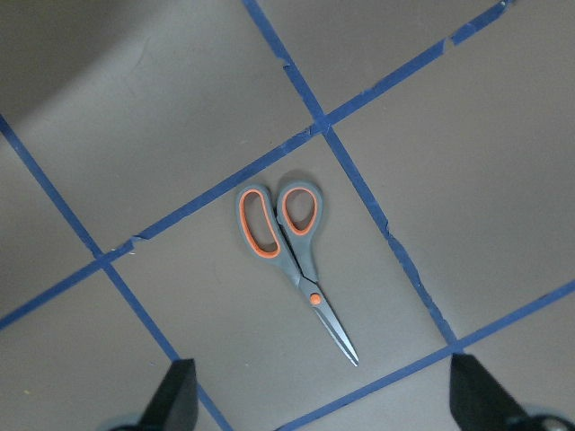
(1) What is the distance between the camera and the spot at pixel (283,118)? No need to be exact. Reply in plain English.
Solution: I'd say 14 inches.
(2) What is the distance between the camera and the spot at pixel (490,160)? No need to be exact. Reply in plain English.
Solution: I'd say 14 inches.
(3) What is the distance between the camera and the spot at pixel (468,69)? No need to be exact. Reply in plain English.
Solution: I'd say 13 inches.
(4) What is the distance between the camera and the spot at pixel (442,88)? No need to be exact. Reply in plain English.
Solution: I'd say 13 inches.
